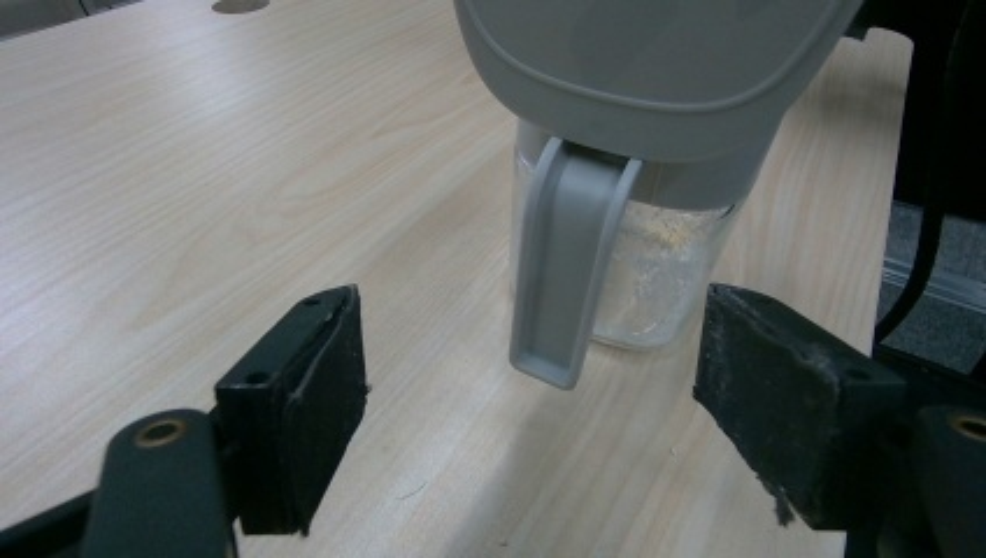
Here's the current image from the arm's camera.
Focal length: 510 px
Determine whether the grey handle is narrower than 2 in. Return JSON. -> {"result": true}
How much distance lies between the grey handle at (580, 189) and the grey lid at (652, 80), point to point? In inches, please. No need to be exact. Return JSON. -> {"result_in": 1}
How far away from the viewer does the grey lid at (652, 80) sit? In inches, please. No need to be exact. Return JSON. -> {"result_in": 4}
